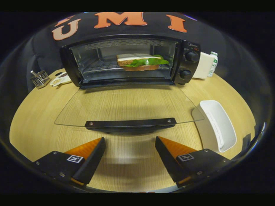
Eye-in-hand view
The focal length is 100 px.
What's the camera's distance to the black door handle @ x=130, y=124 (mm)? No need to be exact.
146 millimeters from the camera.
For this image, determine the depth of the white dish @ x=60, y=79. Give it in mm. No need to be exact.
Around 334 millimeters.
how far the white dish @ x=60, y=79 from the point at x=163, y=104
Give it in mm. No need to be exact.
About 446 millimeters, straight-line.
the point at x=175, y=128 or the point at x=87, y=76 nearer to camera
the point at x=175, y=128
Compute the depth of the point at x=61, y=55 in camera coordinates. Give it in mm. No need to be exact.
155 millimeters or so.
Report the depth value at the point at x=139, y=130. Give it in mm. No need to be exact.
Looks like 148 millimeters.
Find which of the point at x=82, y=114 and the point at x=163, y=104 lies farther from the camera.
The point at x=163, y=104 is further.
